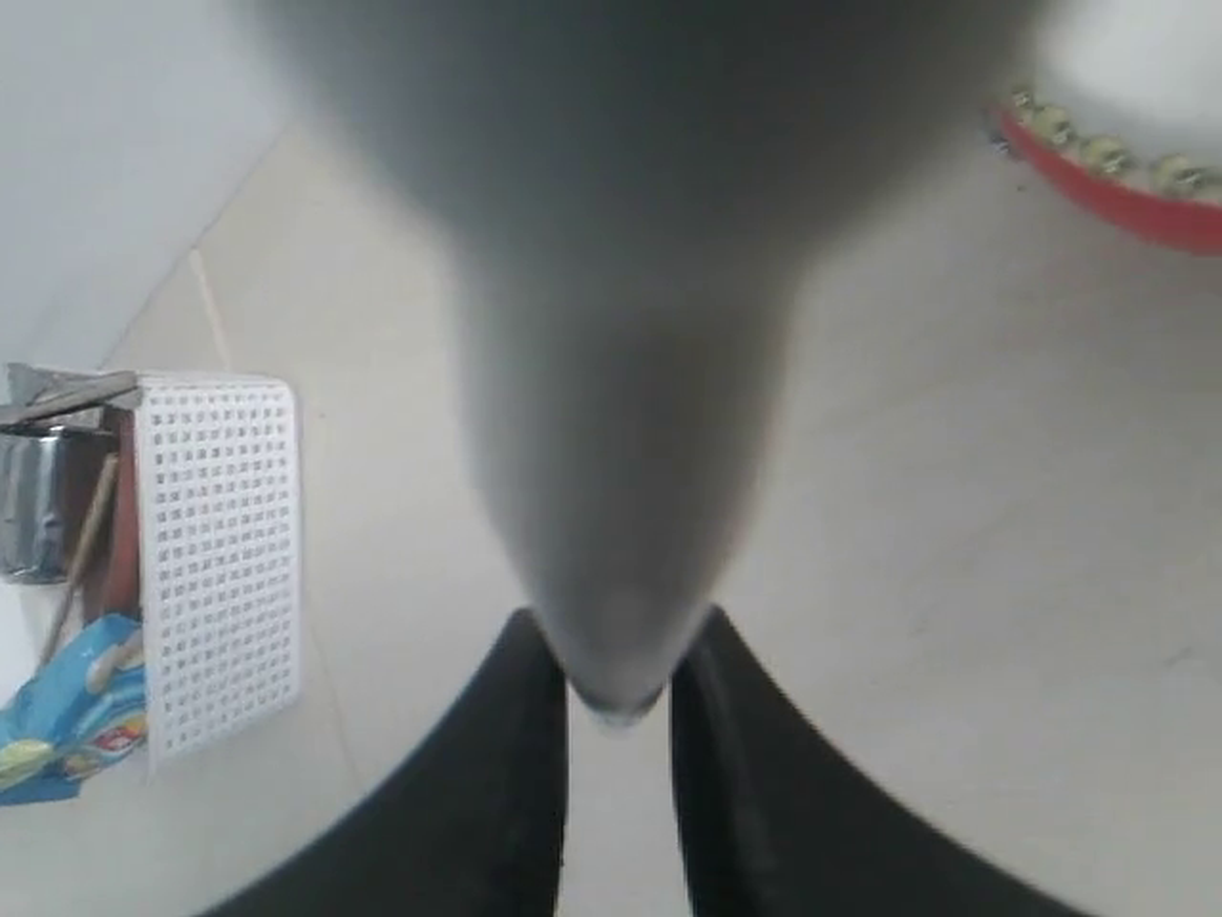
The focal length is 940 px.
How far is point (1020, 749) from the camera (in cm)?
29.1
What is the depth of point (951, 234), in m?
0.292
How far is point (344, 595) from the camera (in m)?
0.524
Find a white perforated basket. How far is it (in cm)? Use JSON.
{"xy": [218, 488], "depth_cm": 50.3}
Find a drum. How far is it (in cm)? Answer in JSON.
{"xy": [1114, 109], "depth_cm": 16.7}
